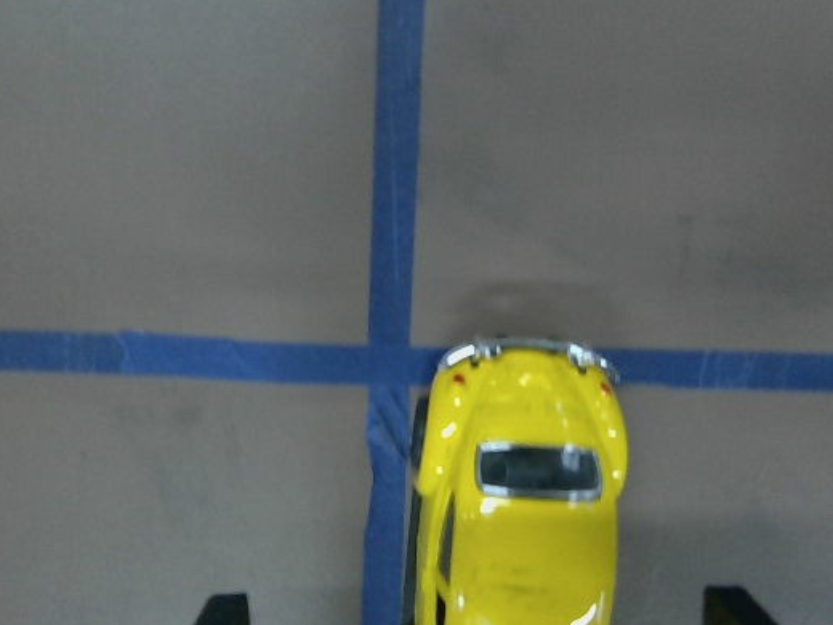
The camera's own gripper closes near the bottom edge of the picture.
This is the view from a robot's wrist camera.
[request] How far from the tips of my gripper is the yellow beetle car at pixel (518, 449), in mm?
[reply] 36mm.
